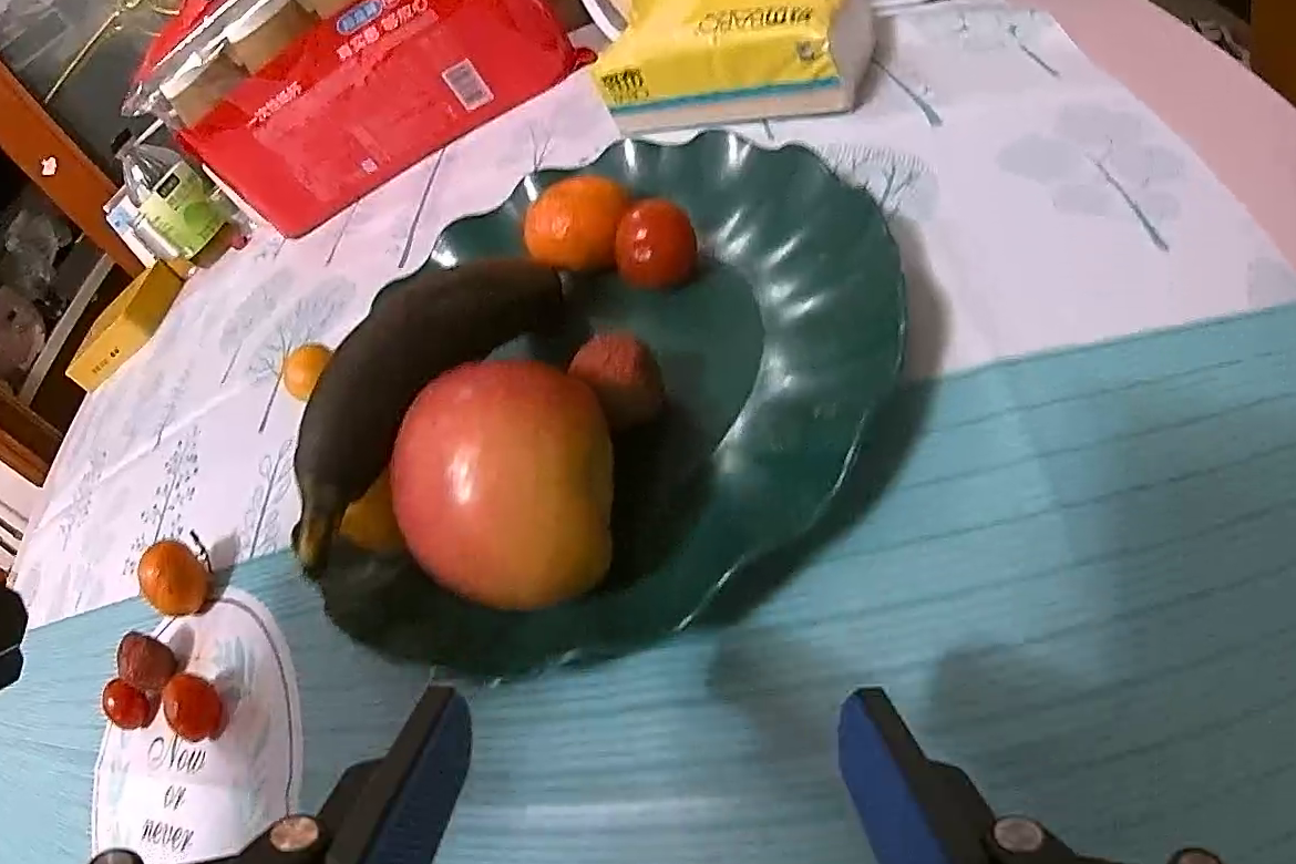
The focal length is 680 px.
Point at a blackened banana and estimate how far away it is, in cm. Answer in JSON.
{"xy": [444, 319], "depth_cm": 18.7}
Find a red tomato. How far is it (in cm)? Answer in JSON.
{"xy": [654, 239], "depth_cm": 22.9}
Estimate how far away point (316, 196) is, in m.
0.447
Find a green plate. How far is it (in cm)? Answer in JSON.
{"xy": [777, 349], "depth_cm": 21.1}
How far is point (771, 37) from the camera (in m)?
0.250
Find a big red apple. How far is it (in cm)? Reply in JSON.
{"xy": [500, 454], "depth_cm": 15.2}
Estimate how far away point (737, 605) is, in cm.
18.1
